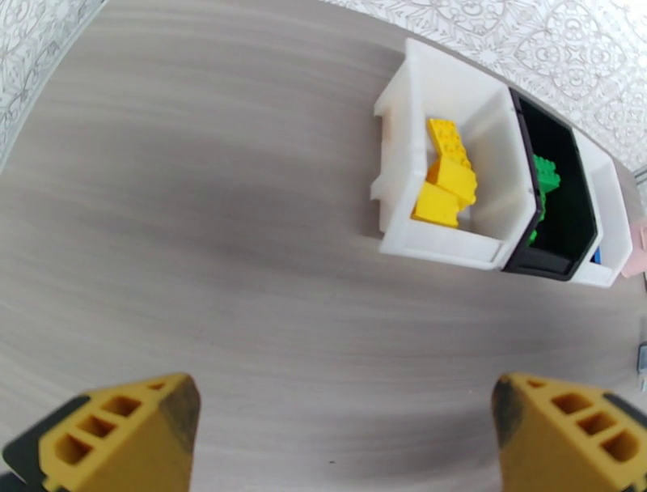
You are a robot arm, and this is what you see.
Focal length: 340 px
How should I move, left or right, to get my gripper in line with the white bin at (434,84)? Answer in a sentence.
To center on the white bin at (434,84), the arm must translate right.
Along the line the hand is pointing, how far ahead of the fingertips does the yellow brick at (448,175) lie? Answer in a sentence.
The along-axis distance from the fingertips to the yellow brick at (448,175) works out to 8.4 inches.
By how much, and which way, is the yellow brick at (448,175) off to the side of the gripper? Answer in a sentence.
The arm's lateral step to align the jaws with the yellow brick at (448,175) is 3.7 inches to the right.
How far away along the pointing direction is the black bin at (567,233) from the gripper fingertips? Answer in a sentence.
Measured along the approach axis, the fingertips are short of the black bin at (567,233) by 8.6 inches.
Which way should I jog the tool to line it up with the black bin at (567,233), left or right? Answer in a sentence.
In the photo, the black bin at (567,233) is found to the right of the gripper.
